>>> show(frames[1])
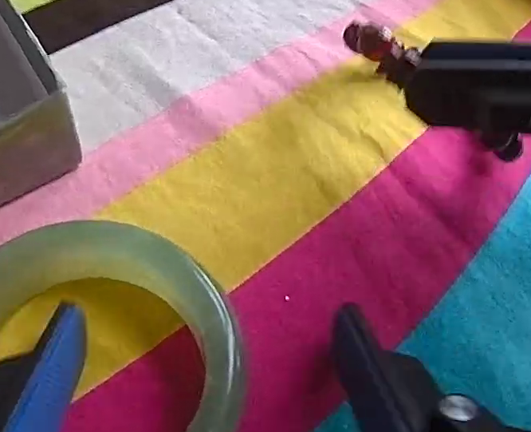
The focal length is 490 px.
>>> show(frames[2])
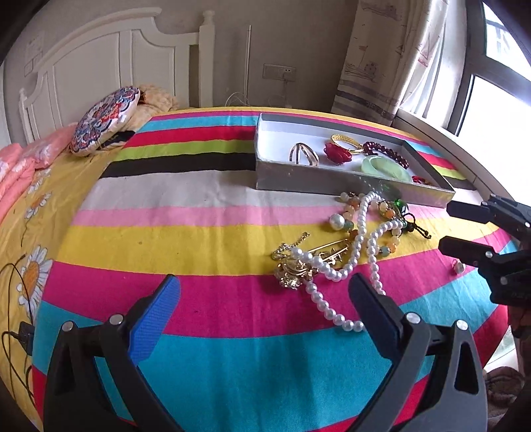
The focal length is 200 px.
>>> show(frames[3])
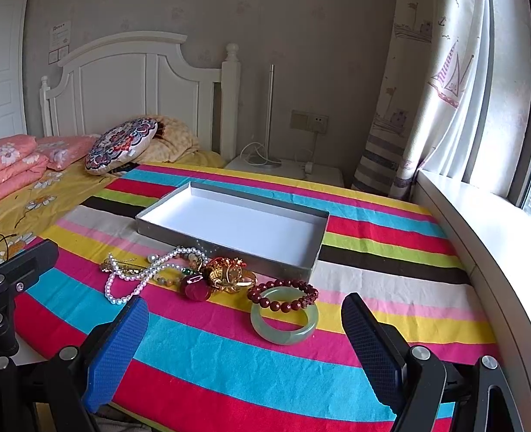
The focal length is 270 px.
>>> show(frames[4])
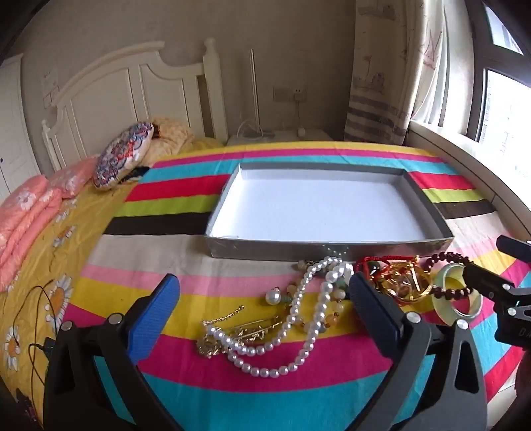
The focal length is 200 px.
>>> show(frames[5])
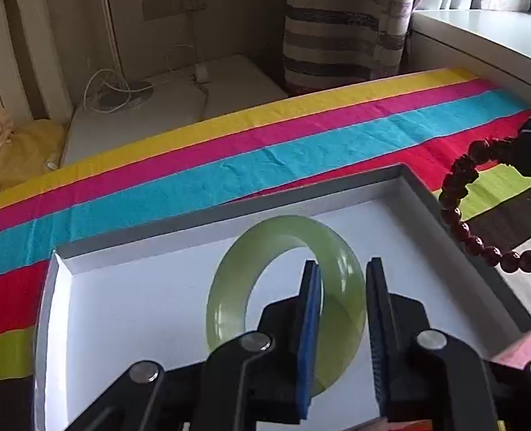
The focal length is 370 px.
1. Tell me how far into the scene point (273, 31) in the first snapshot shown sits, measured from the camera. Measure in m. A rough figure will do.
0.21 m
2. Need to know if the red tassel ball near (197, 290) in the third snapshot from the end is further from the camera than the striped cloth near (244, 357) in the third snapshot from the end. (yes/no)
yes
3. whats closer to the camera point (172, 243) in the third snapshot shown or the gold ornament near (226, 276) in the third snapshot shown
the gold ornament near (226, 276) in the third snapshot shown
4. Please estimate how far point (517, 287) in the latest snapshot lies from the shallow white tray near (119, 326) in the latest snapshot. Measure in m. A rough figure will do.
0.28 m
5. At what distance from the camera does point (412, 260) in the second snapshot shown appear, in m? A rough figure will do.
0.15 m
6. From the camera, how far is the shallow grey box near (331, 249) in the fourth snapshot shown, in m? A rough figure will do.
0.19 m
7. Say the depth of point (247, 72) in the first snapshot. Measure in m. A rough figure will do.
0.19 m
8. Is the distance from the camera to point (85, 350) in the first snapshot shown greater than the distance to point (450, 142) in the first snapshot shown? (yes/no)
no
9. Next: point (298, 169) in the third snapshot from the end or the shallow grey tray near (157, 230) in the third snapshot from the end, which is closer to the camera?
the shallow grey tray near (157, 230) in the third snapshot from the end
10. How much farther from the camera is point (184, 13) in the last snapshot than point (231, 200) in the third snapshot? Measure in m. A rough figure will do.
0.36 m
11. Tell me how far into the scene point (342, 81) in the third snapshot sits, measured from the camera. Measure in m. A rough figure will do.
1.08 m
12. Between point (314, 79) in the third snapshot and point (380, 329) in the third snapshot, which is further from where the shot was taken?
point (314, 79) in the third snapshot
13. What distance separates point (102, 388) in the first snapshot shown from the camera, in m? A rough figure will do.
0.11 m
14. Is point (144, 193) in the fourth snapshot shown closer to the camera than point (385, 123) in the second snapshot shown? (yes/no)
yes
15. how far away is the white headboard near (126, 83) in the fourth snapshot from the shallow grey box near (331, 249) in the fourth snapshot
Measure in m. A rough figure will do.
1.28 m
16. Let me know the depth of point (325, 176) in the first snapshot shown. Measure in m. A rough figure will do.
0.16 m
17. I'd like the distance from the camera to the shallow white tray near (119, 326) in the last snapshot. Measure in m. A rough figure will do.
0.23 m
